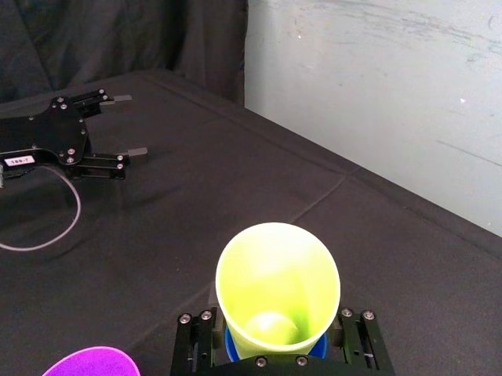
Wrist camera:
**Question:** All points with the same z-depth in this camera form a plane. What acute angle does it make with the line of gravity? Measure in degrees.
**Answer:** 40 deg

